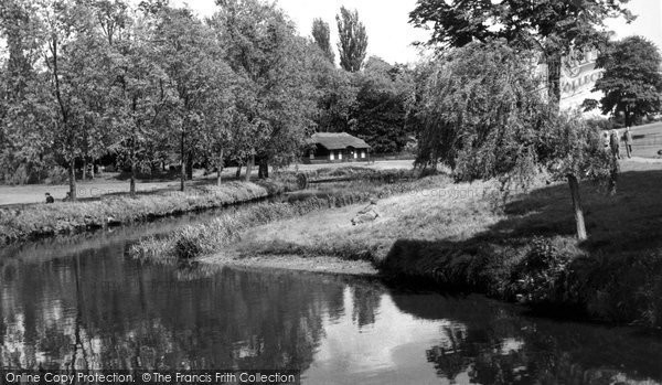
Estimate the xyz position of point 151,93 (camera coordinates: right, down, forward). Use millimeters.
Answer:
(-15794, -8748, 58406)

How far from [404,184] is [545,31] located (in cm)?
1886

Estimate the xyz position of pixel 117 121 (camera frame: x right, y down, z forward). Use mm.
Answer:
(-17429, -5765, 54125)

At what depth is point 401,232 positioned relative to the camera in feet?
94.9

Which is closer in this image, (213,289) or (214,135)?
(213,289)

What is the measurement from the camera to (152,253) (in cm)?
3291

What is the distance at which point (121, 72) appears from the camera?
54781 mm

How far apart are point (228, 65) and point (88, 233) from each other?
2735 centimetres

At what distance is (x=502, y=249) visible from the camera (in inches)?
888

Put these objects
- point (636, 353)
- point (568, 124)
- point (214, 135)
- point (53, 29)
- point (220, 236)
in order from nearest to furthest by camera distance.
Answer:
point (636, 353), point (568, 124), point (220, 236), point (53, 29), point (214, 135)

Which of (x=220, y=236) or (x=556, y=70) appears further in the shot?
(x=220, y=236)

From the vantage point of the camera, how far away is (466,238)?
2569 centimetres

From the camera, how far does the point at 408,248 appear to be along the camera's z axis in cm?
2653

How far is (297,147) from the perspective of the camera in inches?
2844

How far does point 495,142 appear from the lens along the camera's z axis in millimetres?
19844

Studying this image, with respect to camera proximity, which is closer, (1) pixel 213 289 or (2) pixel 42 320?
(2) pixel 42 320

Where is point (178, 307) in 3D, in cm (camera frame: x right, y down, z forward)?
(-518, 389, 2245)

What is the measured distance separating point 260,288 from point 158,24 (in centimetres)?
4302

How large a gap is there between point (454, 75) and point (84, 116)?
40271 millimetres

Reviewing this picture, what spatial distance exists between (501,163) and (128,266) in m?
18.4

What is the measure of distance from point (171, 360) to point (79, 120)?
137ft

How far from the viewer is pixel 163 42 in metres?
60.0

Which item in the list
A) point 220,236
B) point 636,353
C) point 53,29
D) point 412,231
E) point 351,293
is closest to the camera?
point 636,353
